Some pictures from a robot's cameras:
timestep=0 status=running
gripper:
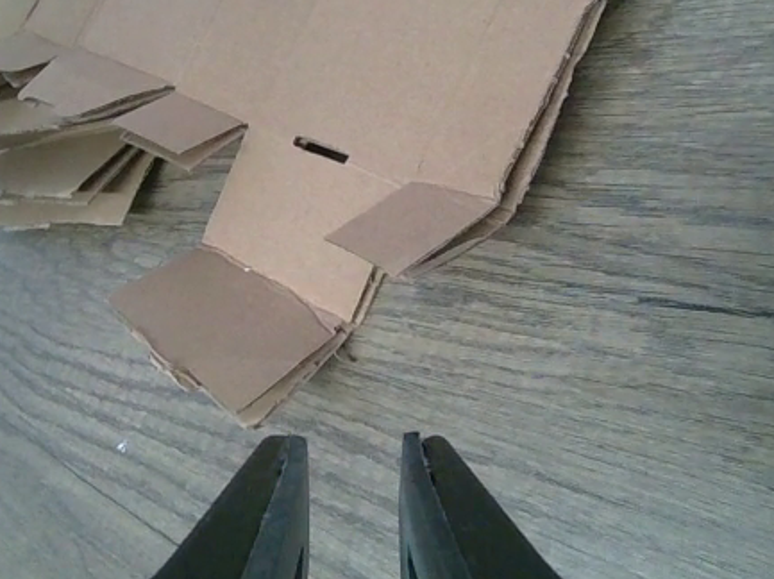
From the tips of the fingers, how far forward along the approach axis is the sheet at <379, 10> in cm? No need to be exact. 22 centimetres.
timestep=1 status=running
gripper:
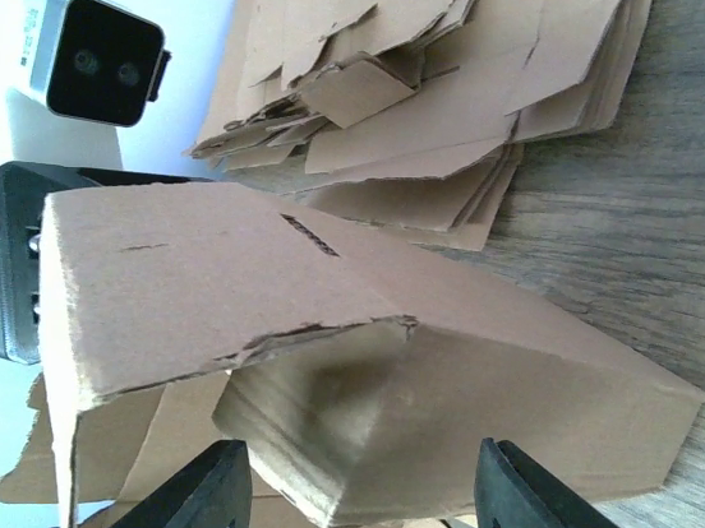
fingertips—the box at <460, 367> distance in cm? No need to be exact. 3 centimetres.
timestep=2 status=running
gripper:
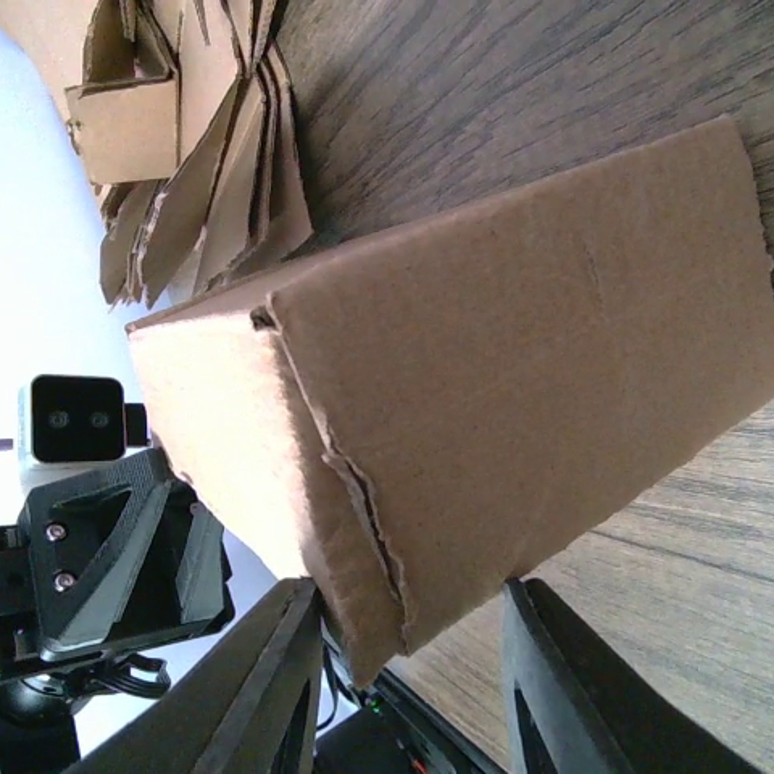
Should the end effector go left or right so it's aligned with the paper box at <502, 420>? Right.
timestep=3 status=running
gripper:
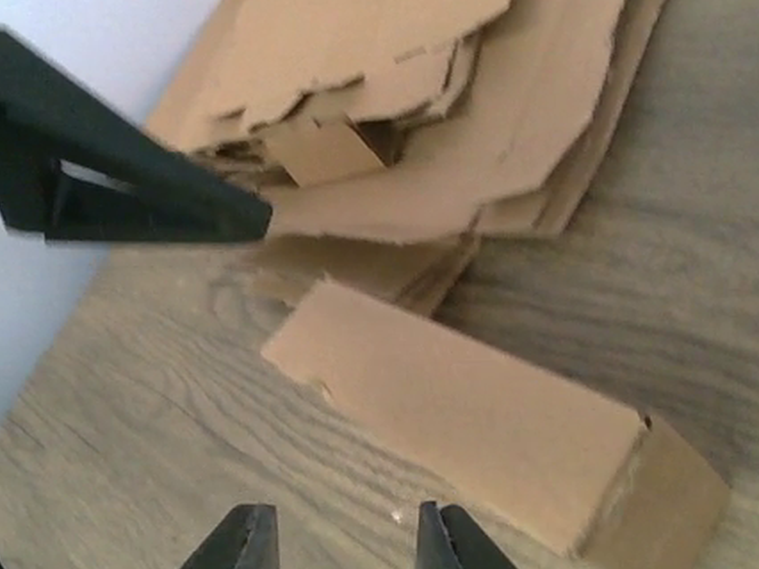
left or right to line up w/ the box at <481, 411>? Right.
